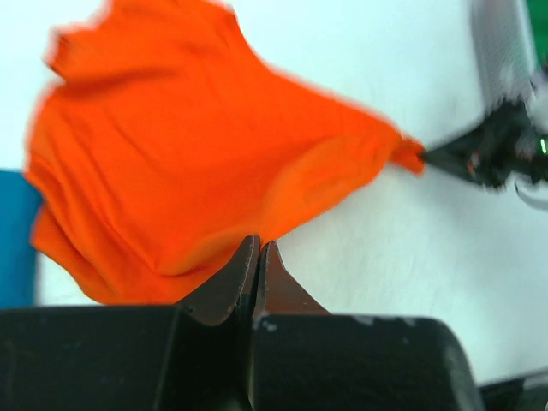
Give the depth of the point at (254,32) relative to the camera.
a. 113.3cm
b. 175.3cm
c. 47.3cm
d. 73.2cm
c. 47.3cm
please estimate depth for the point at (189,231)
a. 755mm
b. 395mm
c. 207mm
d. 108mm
b. 395mm
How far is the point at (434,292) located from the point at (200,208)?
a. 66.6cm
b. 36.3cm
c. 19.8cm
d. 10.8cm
b. 36.3cm
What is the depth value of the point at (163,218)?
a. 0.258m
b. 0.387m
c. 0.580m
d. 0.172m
b. 0.387m
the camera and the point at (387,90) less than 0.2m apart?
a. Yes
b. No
b. No
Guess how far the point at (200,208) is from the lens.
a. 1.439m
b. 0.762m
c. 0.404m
c. 0.404m
